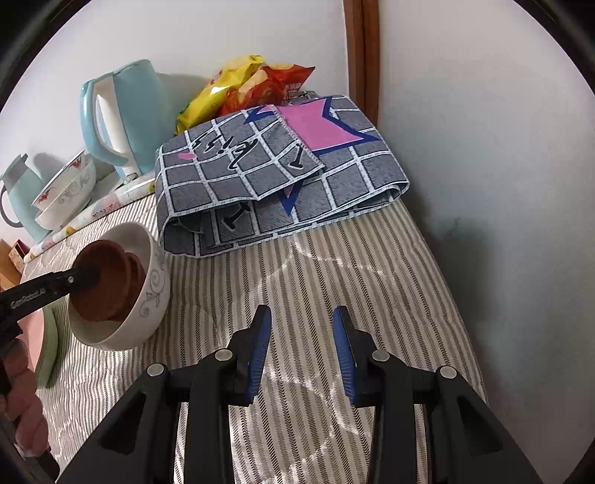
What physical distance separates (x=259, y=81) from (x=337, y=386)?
332mm

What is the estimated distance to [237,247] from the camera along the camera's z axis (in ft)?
0.698

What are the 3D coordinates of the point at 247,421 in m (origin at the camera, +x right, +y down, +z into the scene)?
(-0.040, 0.121, 0.130)

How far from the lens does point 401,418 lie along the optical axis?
0.048m

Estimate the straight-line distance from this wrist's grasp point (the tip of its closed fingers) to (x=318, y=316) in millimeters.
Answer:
47

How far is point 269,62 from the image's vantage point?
0.330 m

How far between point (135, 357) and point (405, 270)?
0.864 ft

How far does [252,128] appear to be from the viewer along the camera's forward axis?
0.765ft

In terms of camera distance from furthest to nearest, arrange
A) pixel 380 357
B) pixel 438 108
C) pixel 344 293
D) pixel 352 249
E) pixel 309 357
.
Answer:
1. pixel 438 108
2. pixel 352 249
3. pixel 344 293
4. pixel 309 357
5. pixel 380 357

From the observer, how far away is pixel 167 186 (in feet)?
0.602

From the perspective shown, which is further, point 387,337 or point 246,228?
point 246,228

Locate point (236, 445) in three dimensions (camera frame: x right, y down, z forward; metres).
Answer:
(-0.048, 0.139, 0.118)

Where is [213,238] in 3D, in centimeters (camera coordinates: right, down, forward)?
(-8.6, -1.5, 20.9)

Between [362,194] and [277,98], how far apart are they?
7.56 inches

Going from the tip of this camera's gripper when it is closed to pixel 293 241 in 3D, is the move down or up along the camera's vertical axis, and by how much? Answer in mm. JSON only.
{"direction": "up", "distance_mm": 48}

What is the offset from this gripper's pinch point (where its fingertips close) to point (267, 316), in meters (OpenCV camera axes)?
(-0.018, -0.006, -0.021)

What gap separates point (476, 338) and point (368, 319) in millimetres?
264

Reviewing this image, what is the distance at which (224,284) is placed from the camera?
0.193 metres

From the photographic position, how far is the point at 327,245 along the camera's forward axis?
0.208 m

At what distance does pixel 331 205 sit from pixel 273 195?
0.197 feet

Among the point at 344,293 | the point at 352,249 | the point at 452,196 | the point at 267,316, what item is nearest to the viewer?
the point at 267,316

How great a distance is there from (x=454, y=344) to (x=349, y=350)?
5.02 inches

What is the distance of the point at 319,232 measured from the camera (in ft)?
0.712

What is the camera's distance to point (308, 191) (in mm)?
224

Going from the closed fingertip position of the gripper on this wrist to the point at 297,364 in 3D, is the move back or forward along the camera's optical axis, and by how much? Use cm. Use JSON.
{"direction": "forward", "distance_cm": 2.4}

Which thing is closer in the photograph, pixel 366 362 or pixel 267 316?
pixel 366 362
